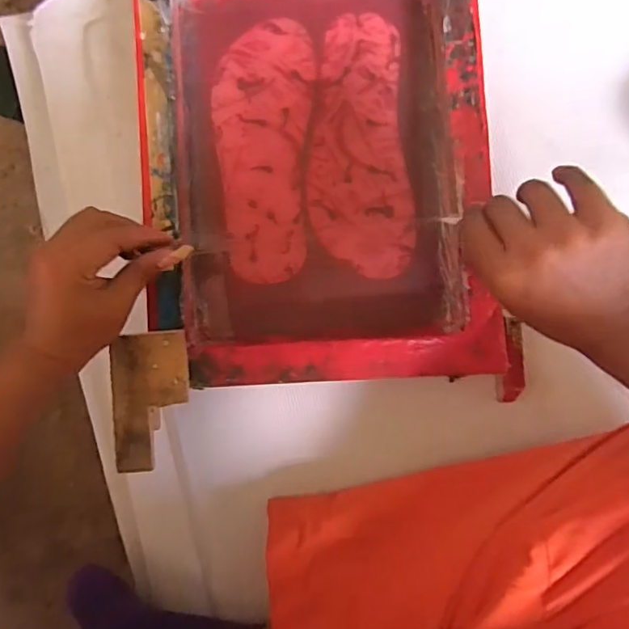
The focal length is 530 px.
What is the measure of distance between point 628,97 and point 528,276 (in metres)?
0.28

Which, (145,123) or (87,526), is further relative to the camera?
(87,526)

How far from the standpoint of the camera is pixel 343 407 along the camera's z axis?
1.741ft

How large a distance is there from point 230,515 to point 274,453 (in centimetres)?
7.0

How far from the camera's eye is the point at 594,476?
1.275 ft

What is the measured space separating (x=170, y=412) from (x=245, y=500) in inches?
4.32

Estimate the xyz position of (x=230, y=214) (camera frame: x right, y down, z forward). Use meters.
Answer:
(-0.080, -0.095, 0.489)

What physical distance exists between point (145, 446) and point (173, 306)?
12.0cm

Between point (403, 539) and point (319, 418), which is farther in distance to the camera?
point (319, 418)

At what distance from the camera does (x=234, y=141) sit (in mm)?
488

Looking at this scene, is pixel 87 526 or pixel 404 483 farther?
pixel 87 526

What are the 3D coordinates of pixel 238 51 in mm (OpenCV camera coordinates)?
(-74, -254, 481)

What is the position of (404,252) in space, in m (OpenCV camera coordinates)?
(0.084, -0.060, 0.496)

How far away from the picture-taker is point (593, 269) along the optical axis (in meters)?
0.32

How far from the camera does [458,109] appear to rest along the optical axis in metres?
0.45

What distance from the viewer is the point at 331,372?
0.47m

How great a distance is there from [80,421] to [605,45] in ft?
2.12

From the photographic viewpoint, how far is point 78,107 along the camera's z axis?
503 millimetres

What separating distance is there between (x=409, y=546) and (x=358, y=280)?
224 millimetres

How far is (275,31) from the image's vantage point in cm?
47.9

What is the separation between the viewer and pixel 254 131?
487 mm
